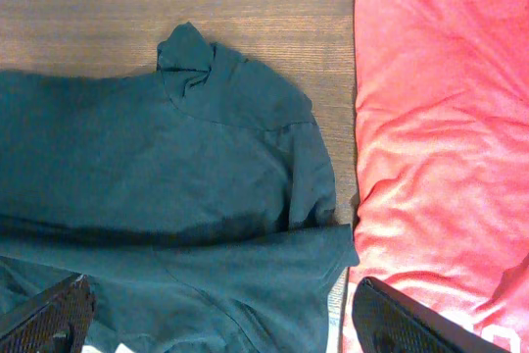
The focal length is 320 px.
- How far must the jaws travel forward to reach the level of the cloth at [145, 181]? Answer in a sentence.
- In the gripper's forward direction, the gap from the tips to the cloth at [145, 181] measures 10.3 inches.
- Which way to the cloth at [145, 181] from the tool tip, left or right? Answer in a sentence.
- With respect to the fingers, the cloth at [145, 181] is located on the left.
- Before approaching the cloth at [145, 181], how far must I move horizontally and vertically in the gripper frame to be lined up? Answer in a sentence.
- It's 3.6 inches to the left and 3.5 inches down in the gripper's frame.
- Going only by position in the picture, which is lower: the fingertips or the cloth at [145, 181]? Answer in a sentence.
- In the picture, the fingertips appear lower than the cloth at [145, 181].
